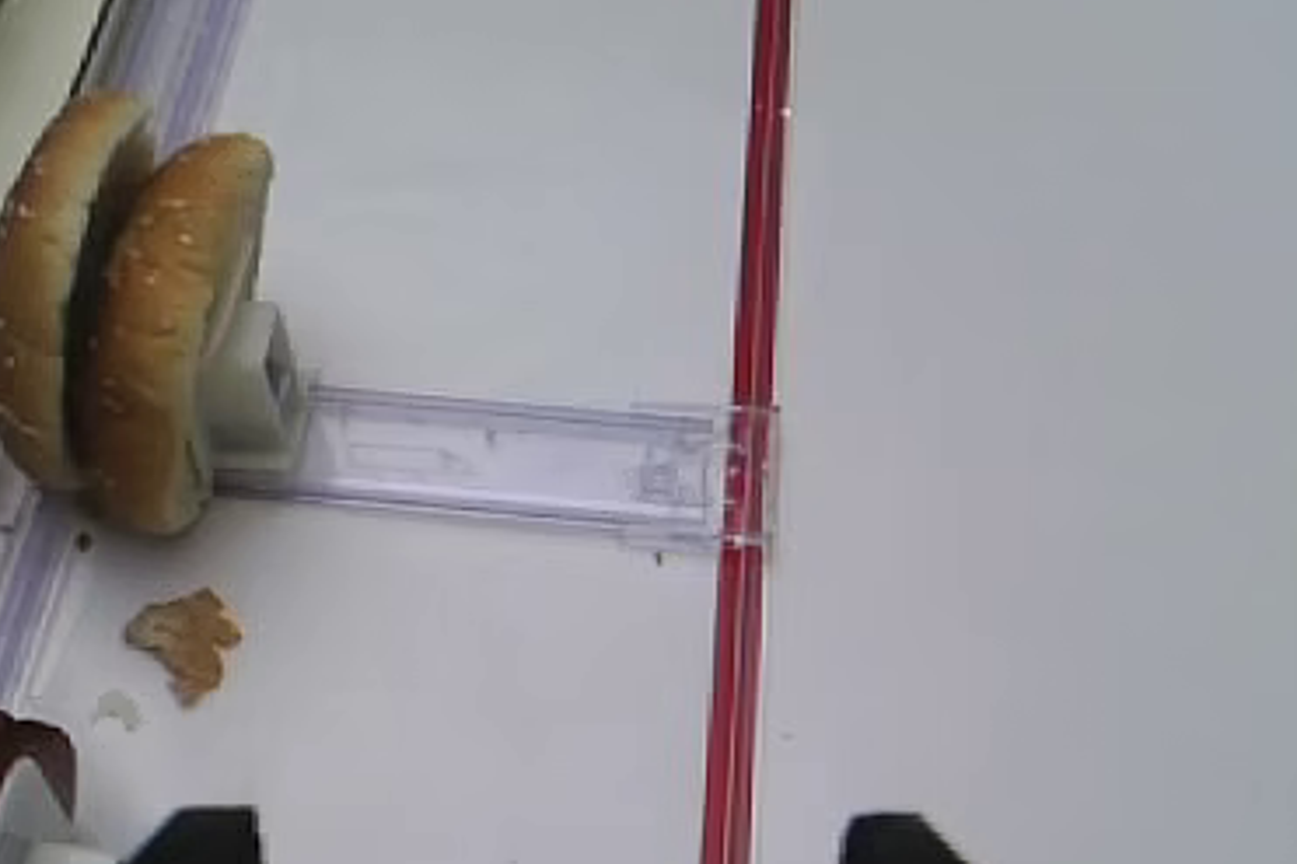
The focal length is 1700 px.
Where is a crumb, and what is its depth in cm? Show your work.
Location: (190, 631)
Endpoints: (161, 664), (226, 606)
Apparent size = sqrt((226 - 161)^2 + (664 - 606)^2) = 87 px
True size ≈ 1.9 cm
Depth = focal length * true size / apparent size = 1700 * 1.9 / 87 = 37.1 cm
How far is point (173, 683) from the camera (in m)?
0.379
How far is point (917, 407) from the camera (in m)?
0.423
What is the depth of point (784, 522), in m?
0.404
